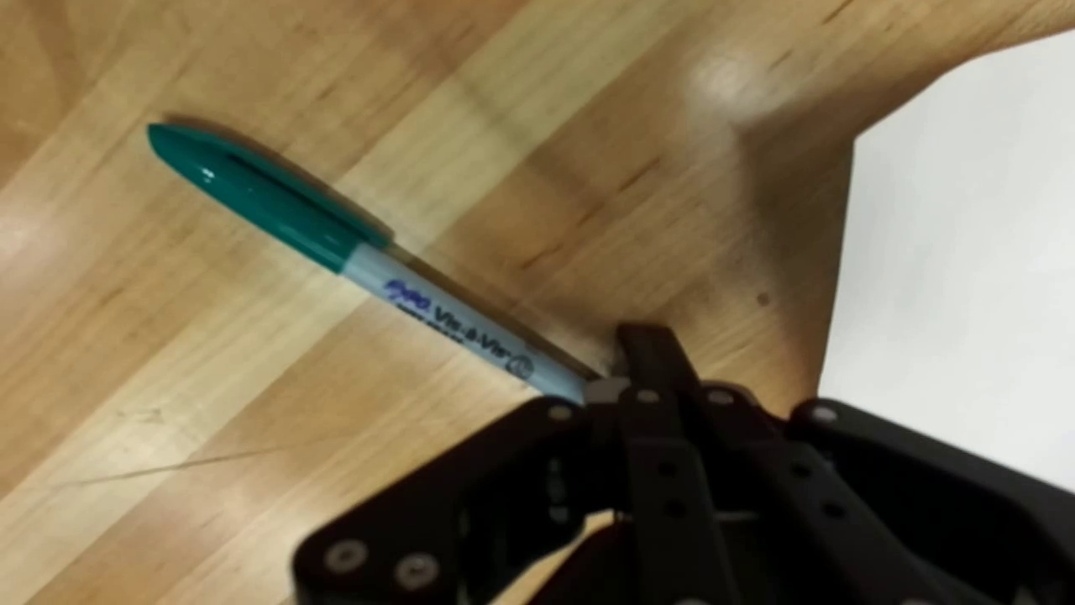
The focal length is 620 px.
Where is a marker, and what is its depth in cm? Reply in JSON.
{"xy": [244, 181], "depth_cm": 14.1}
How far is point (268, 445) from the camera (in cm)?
17.5
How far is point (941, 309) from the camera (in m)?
0.16
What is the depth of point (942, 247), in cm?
15.9
